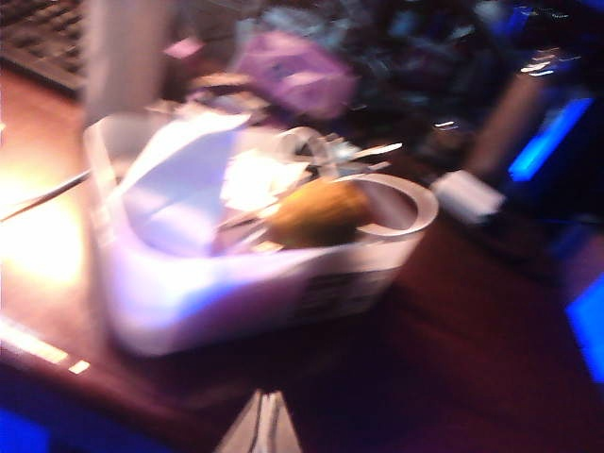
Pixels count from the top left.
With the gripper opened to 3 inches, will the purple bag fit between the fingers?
no
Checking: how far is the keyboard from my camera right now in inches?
19.0 inches
